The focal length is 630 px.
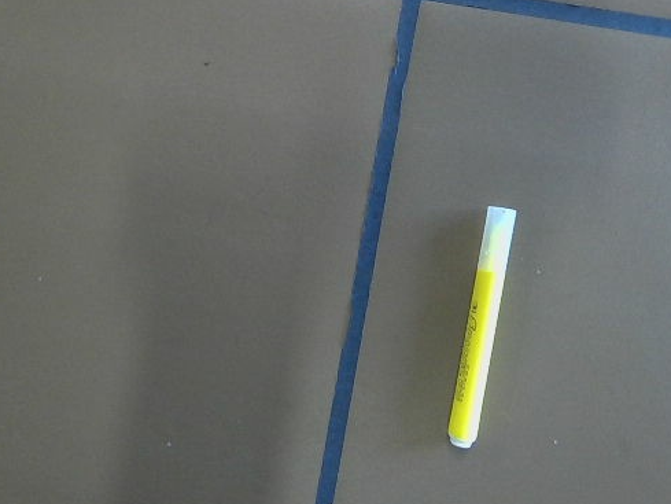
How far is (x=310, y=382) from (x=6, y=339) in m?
0.179

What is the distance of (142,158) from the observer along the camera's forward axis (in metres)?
0.368

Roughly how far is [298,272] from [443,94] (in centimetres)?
13.0

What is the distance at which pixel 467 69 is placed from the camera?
0.351 meters

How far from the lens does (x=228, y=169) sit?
36.4 centimetres

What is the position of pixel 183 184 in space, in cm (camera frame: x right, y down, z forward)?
(-8.7, -3.9, 36.7)

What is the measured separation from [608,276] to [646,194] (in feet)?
0.165

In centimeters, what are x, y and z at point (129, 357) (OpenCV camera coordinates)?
(-11.8, 6.1, 37.3)

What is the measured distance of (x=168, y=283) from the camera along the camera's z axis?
0.370 m

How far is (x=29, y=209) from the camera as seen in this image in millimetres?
375

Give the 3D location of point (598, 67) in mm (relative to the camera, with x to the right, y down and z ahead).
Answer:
(147, -102, 345)

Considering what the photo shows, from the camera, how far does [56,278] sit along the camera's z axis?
0.375 metres

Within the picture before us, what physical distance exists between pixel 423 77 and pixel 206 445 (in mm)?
243

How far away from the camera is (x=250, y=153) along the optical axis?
1.190 ft

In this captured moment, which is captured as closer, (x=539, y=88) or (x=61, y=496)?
(x=539, y=88)

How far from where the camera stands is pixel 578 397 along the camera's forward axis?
353mm

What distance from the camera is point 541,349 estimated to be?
0.353 meters

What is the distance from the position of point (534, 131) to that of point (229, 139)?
172mm

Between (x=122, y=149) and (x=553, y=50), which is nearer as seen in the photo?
(x=553, y=50)

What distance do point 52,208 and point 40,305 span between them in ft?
0.187
